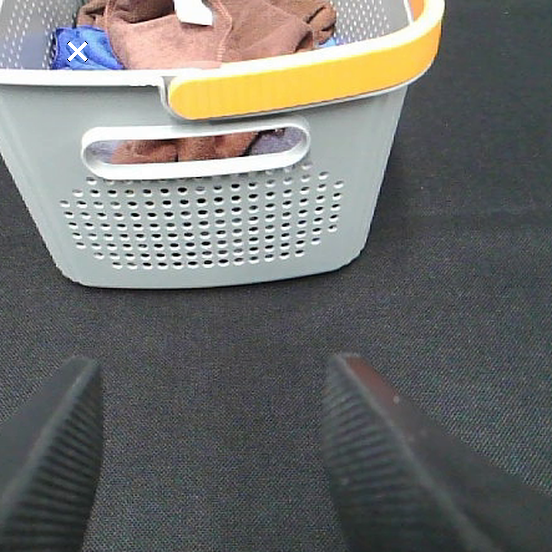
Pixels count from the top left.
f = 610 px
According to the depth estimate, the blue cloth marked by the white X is 0.500 meters from the camera.
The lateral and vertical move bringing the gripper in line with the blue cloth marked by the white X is 0.101 meters to the left and 0.037 meters up.
